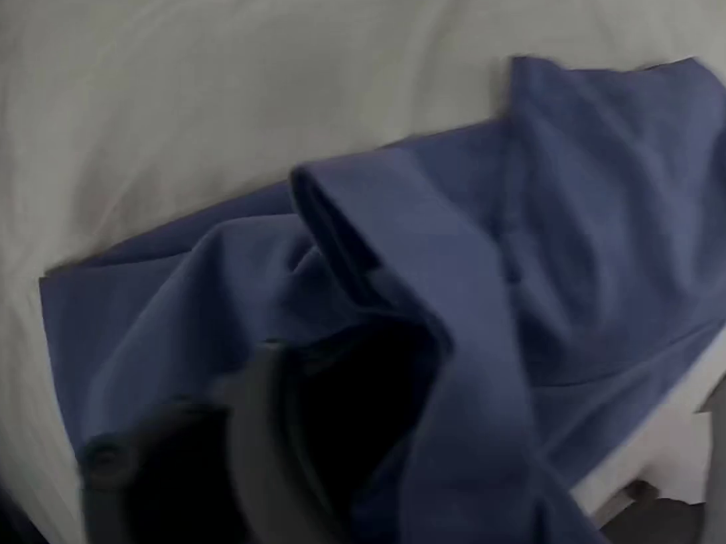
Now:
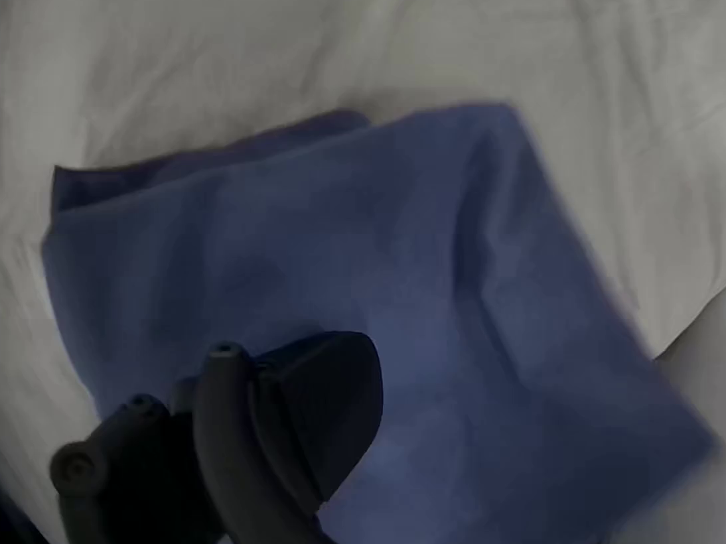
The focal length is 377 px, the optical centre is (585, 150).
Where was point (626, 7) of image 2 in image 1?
[646, 27]
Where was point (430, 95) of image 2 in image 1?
[478, 122]
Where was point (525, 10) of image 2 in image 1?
[556, 36]
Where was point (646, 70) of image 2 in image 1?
hidden
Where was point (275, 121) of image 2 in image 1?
[320, 157]
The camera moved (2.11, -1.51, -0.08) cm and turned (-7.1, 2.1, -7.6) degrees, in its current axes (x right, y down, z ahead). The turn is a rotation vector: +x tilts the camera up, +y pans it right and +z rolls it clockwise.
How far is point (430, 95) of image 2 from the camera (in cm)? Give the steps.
In image 1: (478, 122)
Lens distortion: too large to triangulate
Depth by eye ≈ 17.1 cm
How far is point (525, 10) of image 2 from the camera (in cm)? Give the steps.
In image 1: (556, 36)
Lens distortion: too large to triangulate
Depth by eye ≈ 21.3 cm
